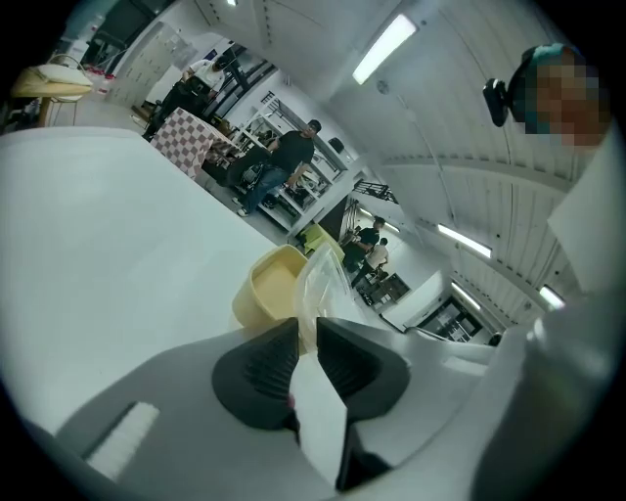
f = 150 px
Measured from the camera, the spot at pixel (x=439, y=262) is 3.78 m away.
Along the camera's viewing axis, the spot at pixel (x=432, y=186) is 2.44 m out.
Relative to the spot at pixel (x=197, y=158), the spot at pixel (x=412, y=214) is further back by 2.88 m.
